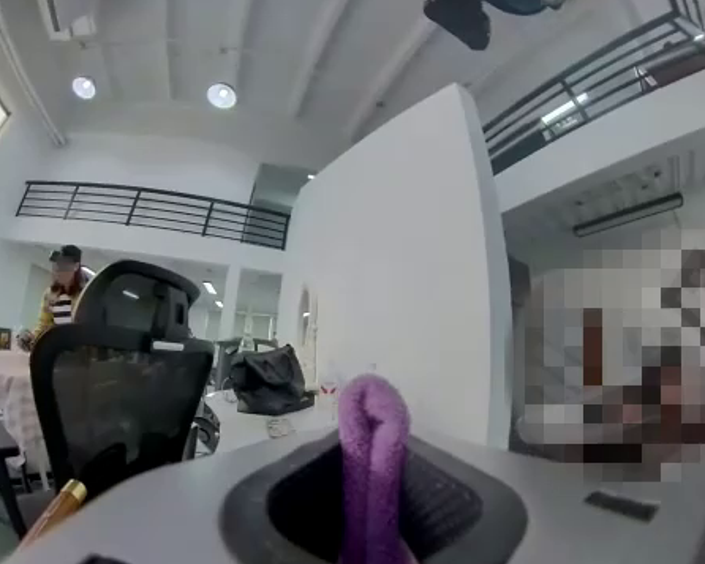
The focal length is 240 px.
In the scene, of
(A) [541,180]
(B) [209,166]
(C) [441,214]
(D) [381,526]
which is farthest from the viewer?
(B) [209,166]

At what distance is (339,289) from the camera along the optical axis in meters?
1.47

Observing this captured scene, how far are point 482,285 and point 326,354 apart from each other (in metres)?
1.15

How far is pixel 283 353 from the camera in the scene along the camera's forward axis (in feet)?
3.42

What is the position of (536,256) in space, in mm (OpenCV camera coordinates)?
(2442, -400, 2691)

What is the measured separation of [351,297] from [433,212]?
648 mm

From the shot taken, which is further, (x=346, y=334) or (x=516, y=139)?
(x=516, y=139)

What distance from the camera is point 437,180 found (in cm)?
78.8

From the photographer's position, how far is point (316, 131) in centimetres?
497.7

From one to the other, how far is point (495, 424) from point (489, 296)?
1.034 ft

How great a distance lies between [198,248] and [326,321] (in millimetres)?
3263

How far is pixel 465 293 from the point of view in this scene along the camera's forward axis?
590 mm

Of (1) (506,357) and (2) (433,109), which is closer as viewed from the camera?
(1) (506,357)

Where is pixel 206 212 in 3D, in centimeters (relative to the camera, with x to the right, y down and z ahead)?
(-257.3, -127.8, 384.3)

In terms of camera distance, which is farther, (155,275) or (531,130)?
(531,130)

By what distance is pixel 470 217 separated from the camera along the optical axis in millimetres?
623

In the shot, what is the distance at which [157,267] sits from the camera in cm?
43.3

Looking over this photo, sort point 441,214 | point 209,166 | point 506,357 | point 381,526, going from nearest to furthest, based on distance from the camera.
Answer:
point 381,526, point 506,357, point 441,214, point 209,166

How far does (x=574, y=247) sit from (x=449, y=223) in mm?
2879

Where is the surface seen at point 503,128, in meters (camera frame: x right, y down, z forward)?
(1.691, -1.818, 2.242)

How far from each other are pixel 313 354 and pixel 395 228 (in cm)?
113.0

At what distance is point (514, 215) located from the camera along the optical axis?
80.80 inches

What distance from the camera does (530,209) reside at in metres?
1.91
